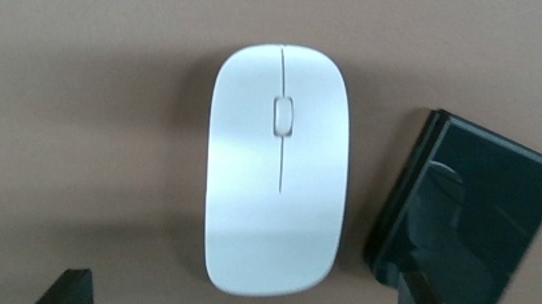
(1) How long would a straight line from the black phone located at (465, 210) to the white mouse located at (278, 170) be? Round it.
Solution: 0.10 meters
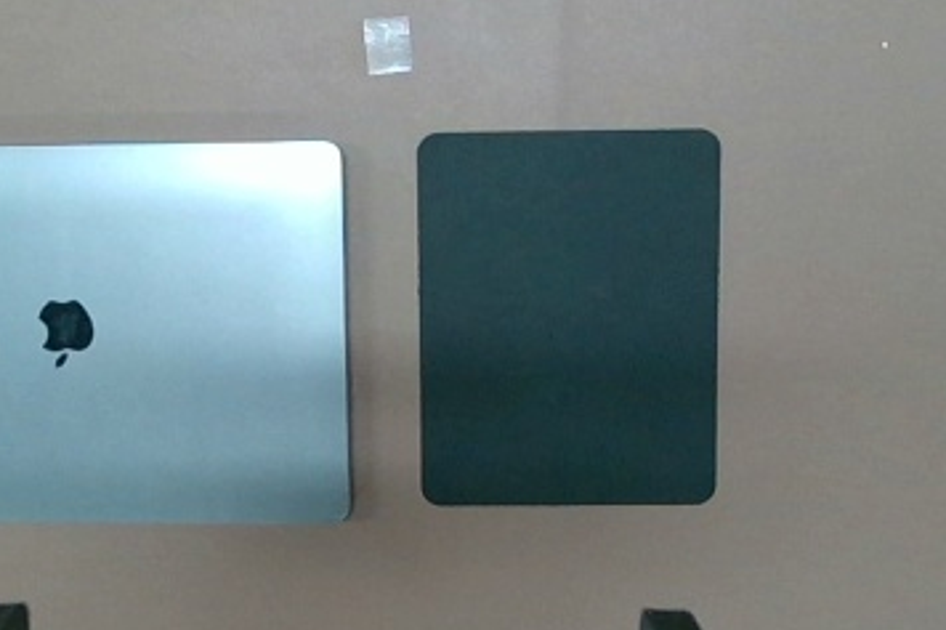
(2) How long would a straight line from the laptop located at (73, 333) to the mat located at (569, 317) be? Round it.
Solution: 0.27 meters
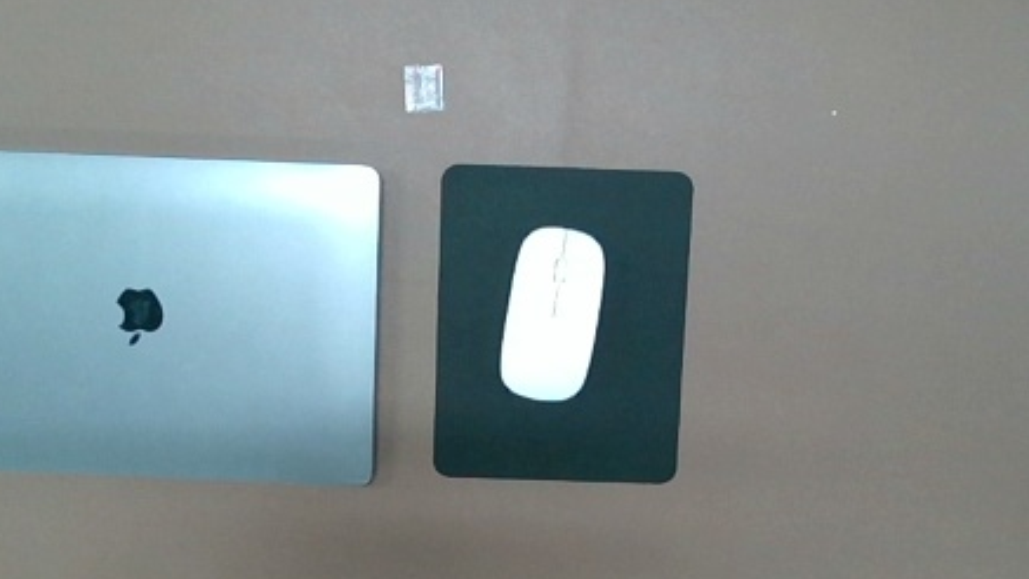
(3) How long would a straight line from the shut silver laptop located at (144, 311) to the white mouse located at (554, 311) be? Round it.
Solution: 0.27 meters
